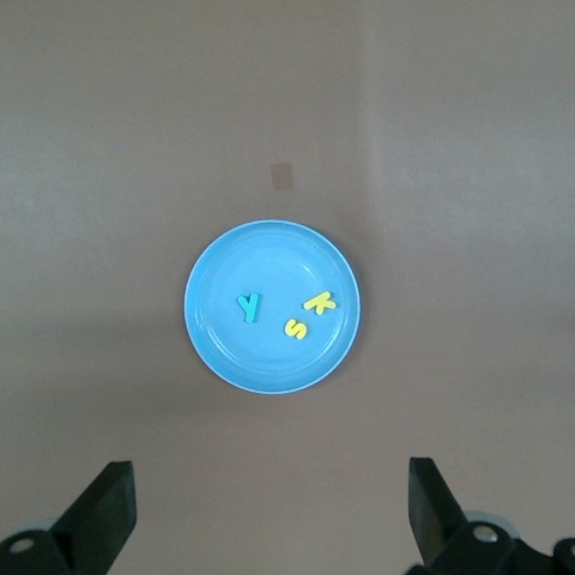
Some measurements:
Ignoring left-right and up-down, how far ahead of the fingers along the gripper's pointing direction is the blue plate at <268, 330>, in inches? Answer: 14.8 inches.
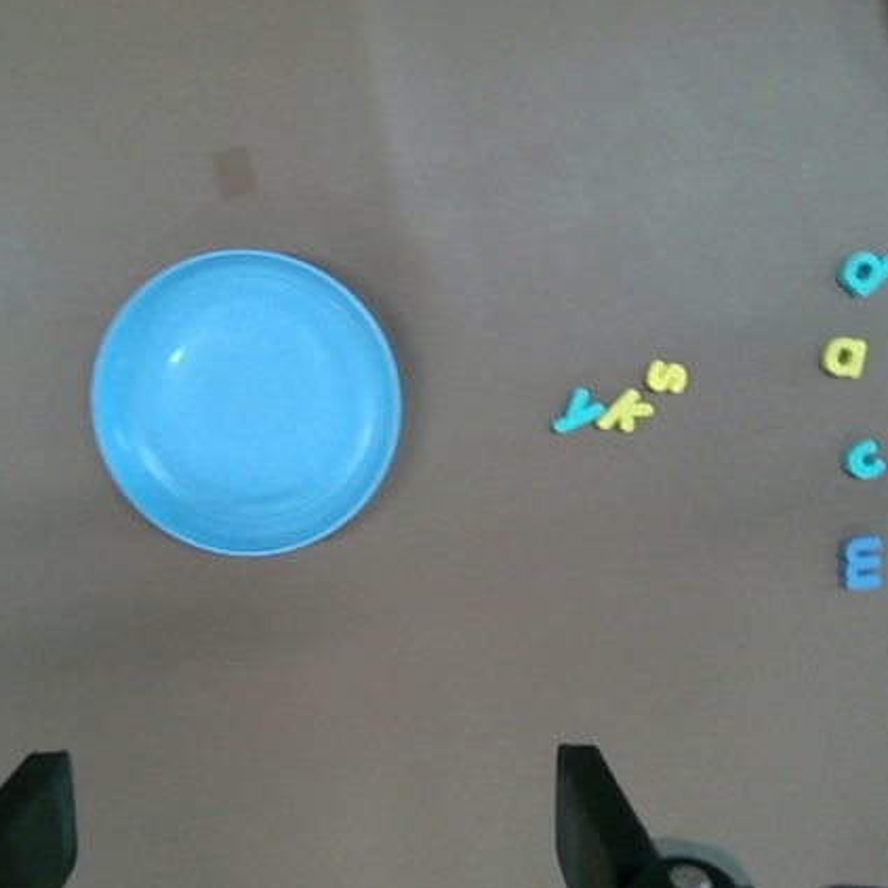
Ignoring left-right and up-down, how far ahead of the fingers along the gripper's pointing direction is the blue plate at <245, 377>, in inches? Answer: 15.0 inches.
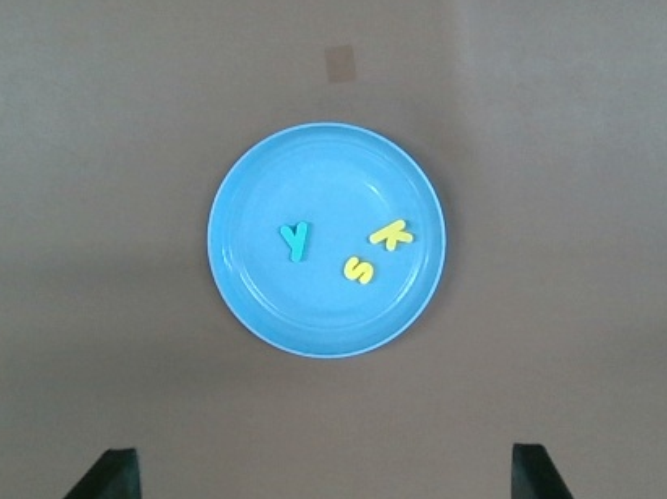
Ignoring left-right and up-down, how far ahead of the fingers along the gripper's pointing direction is the blue plate at <322, 271>, in inches? Answer: 14.8 inches.
